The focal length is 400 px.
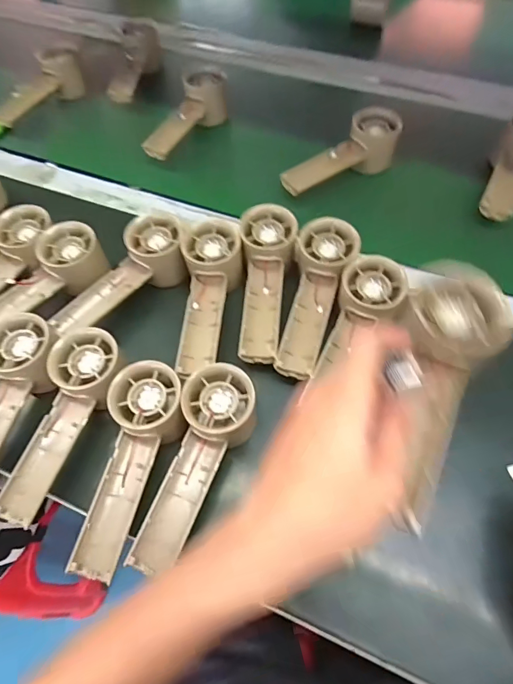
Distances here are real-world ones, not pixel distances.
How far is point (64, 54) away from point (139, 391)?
1.855 feet

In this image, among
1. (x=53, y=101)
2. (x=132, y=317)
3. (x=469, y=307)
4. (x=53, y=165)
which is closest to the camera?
(x=469, y=307)

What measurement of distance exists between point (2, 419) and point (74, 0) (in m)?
1.104

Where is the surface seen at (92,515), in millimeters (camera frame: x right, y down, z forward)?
(-123, 130, 300)

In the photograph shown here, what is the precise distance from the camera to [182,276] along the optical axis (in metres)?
0.406

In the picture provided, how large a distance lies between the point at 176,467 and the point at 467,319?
23.3cm

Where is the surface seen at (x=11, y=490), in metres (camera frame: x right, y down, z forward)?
(-0.191, 0.116, 0.312)

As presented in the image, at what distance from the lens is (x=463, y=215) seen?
19.49 inches

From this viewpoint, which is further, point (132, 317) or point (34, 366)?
point (132, 317)

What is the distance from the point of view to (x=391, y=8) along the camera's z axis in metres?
1.100

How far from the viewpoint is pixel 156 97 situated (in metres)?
0.649

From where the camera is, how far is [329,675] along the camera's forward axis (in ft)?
1.327

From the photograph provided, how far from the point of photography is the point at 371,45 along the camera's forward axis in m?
0.730

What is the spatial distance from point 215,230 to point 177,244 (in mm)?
41

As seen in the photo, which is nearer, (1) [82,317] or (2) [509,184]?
(1) [82,317]

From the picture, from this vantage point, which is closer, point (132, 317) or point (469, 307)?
point (469, 307)

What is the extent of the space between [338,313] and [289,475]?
20.7 cm

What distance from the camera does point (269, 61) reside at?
645mm

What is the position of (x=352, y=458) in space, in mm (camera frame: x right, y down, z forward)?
(44, 53, 183)

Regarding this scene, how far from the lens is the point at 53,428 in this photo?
0.331m

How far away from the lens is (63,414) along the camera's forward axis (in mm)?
337

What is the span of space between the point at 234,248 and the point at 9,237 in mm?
235

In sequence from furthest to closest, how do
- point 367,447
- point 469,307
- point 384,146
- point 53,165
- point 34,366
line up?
point 53,165 → point 384,146 → point 34,366 → point 469,307 → point 367,447
